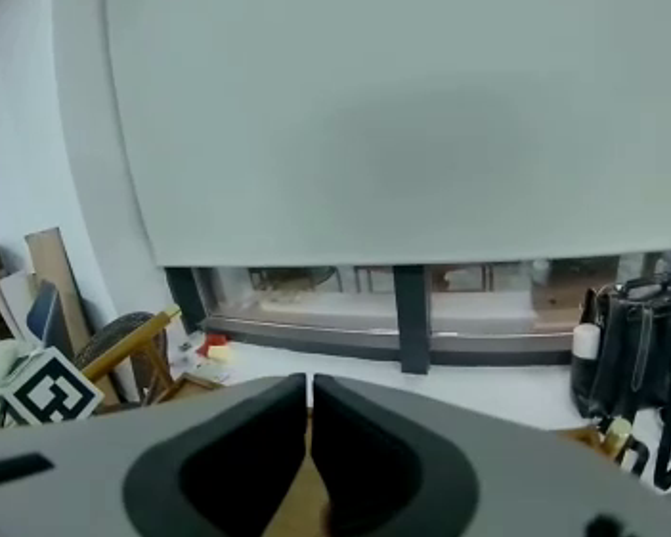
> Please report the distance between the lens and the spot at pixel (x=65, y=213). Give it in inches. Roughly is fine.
It's roughly 31 in from the lens.
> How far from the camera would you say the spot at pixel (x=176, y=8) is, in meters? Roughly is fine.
0.56 m or so.
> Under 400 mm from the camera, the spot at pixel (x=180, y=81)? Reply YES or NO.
NO
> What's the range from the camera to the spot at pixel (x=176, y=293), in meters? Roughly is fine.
1.10 m, roughly.
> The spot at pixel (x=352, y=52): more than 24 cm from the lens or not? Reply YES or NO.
YES
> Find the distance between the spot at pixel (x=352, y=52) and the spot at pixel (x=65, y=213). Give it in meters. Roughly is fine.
About 1.08 m apart.
